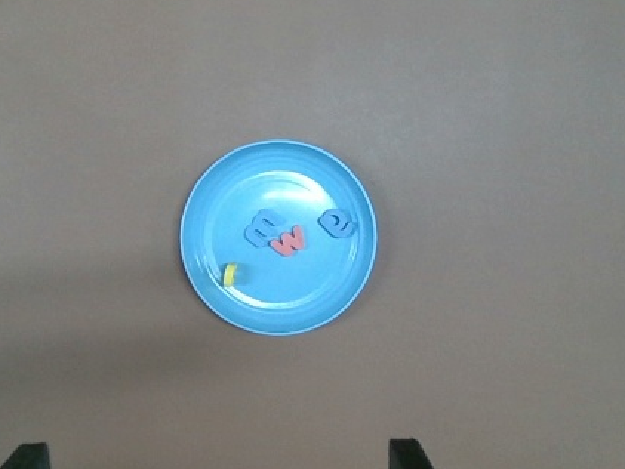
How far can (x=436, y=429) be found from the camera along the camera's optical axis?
24.80 inches

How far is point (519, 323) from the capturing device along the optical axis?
62.7cm

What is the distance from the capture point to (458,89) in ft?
1.977

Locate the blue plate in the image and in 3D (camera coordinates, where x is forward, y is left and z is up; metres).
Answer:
(279, 305), at (0.600, 0.036, -0.074)

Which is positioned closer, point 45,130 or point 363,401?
point 45,130

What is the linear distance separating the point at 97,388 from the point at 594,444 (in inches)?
21.34

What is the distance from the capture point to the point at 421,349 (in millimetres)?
622

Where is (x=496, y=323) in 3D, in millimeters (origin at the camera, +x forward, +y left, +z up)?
(626, -194, -94)

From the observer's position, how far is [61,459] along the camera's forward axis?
0.600 m

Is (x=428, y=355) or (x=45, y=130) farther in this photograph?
(x=428, y=355)

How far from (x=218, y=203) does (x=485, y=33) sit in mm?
322

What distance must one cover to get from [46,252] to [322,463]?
1.226 feet

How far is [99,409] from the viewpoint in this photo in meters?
0.599

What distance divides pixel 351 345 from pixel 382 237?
120 millimetres

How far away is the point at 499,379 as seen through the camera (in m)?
0.631

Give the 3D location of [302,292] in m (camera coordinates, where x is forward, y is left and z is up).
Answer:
(0.602, 0.011, -0.060)

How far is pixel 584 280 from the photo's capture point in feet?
2.062
